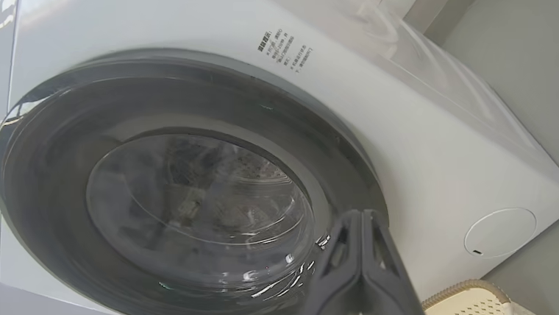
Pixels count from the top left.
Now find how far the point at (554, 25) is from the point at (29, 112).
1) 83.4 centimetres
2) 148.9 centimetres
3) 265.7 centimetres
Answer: 1
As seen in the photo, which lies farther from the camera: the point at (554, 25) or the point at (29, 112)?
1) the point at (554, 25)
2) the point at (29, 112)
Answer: 1
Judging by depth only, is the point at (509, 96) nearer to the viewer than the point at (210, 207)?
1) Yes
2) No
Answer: 2
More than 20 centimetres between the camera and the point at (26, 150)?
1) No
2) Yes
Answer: 2
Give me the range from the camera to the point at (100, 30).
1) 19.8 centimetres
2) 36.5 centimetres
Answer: 2
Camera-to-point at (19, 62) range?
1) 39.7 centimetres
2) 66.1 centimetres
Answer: 1
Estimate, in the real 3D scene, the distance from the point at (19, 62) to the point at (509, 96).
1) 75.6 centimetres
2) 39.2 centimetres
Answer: 1
